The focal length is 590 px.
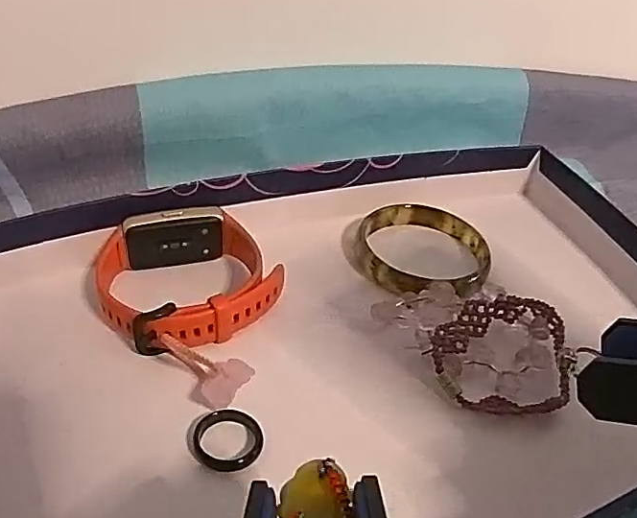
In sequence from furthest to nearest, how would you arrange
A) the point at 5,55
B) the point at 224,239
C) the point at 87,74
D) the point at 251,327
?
the point at 87,74 > the point at 5,55 > the point at 224,239 > the point at 251,327

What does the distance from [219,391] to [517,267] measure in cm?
15.6

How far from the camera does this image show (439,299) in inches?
9.01

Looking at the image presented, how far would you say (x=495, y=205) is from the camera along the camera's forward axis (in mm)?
310

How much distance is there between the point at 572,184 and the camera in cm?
29.3

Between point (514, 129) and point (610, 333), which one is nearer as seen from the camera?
point (610, 333)

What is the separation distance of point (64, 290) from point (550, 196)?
0.817 feet

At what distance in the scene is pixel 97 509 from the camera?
0.511 ft

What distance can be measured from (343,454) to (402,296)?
7.8 cm

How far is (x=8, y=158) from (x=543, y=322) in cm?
26.9

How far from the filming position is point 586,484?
0.18 metres

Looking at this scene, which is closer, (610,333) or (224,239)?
(610,333)

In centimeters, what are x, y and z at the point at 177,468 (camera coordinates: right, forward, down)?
(-4.4, 17.1, 6.4)

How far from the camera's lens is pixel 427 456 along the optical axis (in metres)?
0.18

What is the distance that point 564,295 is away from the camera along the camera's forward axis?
0.840 feet

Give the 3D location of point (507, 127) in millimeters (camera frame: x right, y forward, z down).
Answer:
(129, 387, -94)

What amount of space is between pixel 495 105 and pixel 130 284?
0.876ft

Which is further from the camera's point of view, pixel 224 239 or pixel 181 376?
pixel 224 239

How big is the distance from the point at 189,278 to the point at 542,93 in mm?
287

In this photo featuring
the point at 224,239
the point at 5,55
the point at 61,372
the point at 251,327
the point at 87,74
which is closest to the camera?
the point at 61,372

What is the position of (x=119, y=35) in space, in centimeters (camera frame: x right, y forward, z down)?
(-10.4, 28.6, -12.1)

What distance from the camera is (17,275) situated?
0.23 m

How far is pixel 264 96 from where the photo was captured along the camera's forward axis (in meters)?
0.32
